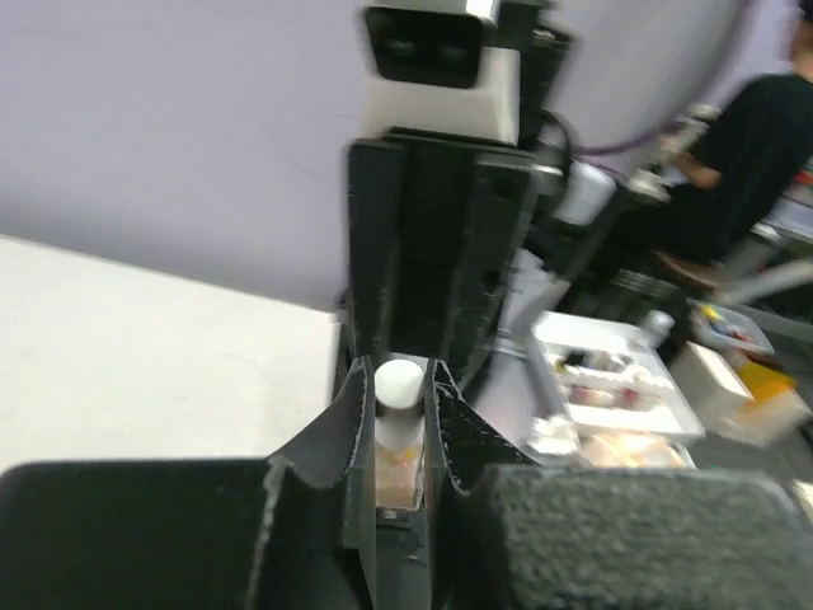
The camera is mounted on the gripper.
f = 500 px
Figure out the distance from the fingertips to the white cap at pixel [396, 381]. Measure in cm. roughly 0.9 centimeters
